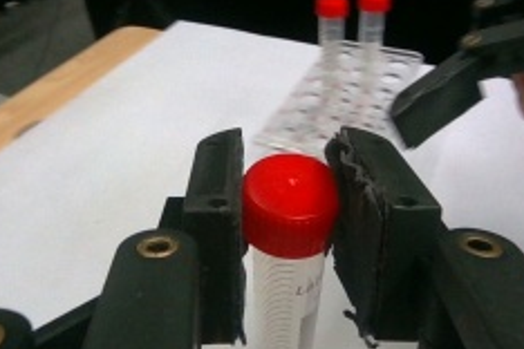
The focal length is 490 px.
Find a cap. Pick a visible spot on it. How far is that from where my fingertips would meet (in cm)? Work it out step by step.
Where the fingertips would meet: at (285, 187), depth ≈ 11.4 cm
Cap: at (292, 202), depth ≈ 8.9 cm
Forward = object depth - fingertip depth = 8.9 - 11.4 = -2.5 cm
Right of the fingertips ≈ -0.1 cm
Down from the fingertips ≈ 0.1 cm
Distance = √(forward² + right² + down²) = √((-2.5)² + (-0.1)² + 0.1²) = 2.5 cm
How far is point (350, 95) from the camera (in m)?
0.36
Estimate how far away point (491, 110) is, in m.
0.45
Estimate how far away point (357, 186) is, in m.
0.08
